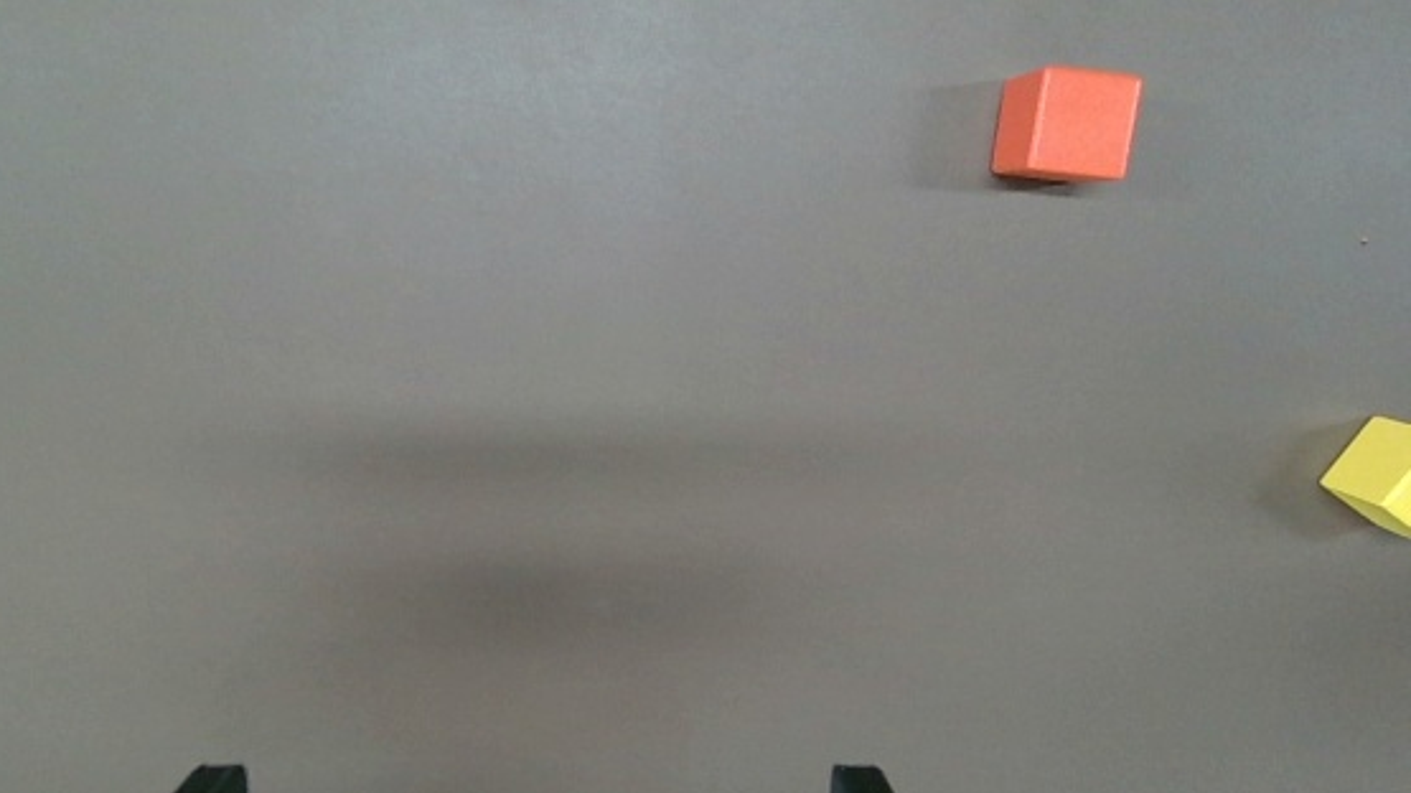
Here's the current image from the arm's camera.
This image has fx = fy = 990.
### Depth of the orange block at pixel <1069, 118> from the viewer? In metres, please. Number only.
0.476

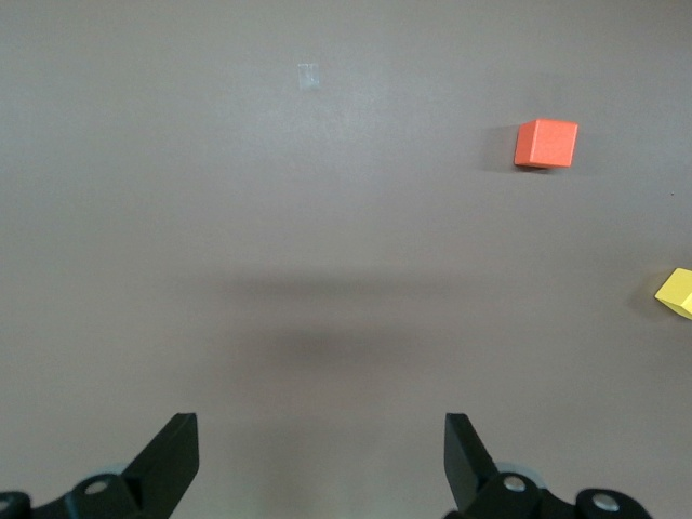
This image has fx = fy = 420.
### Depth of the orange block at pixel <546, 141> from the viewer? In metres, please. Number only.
0.476

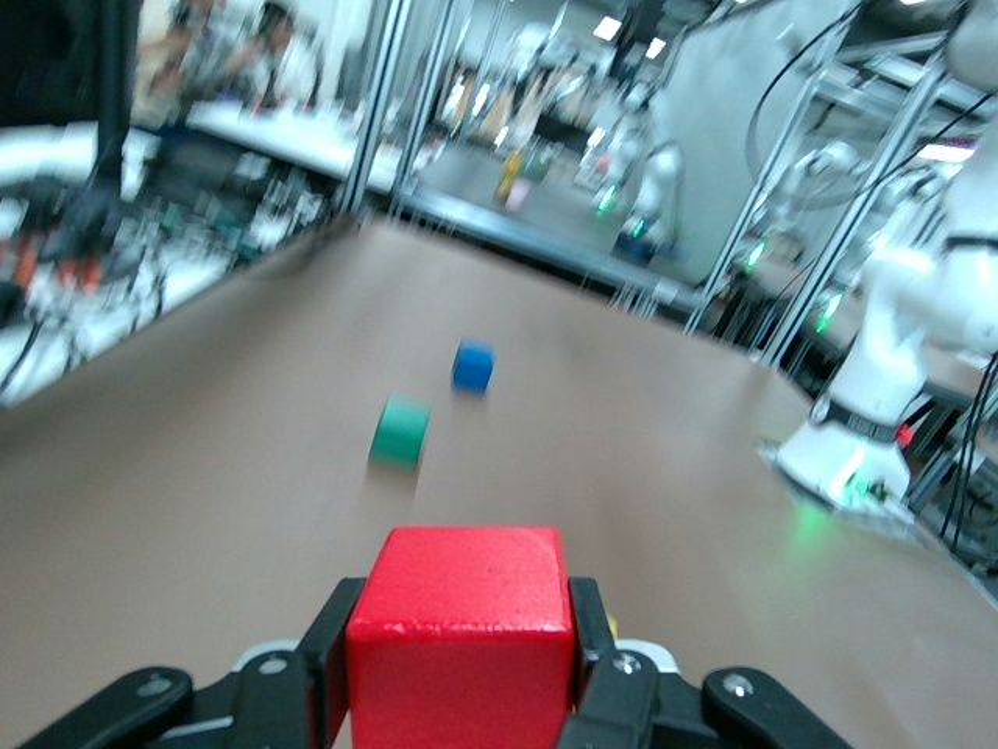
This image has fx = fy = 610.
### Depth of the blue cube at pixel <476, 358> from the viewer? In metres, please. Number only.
0.845

